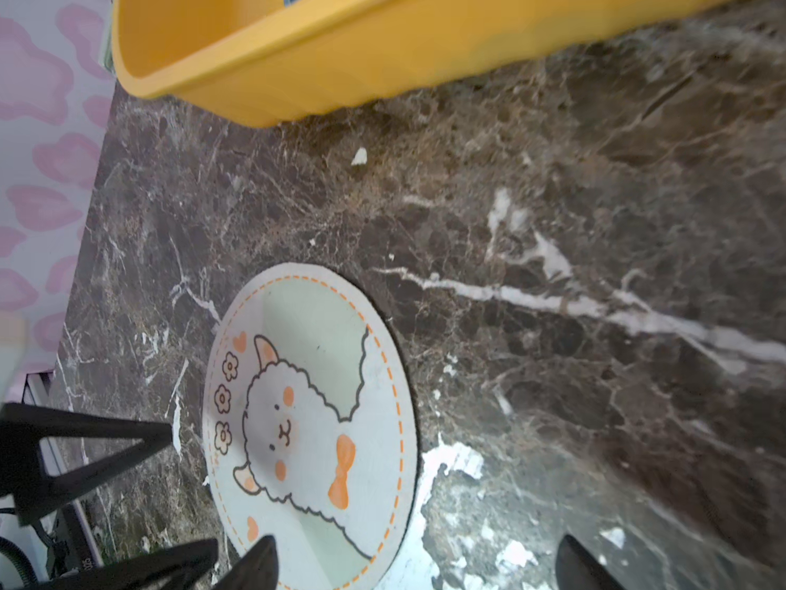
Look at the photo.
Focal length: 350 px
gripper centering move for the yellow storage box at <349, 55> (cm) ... left 2.4, then up 10.9
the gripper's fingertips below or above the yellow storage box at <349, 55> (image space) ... below
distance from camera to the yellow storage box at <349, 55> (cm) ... 12.6
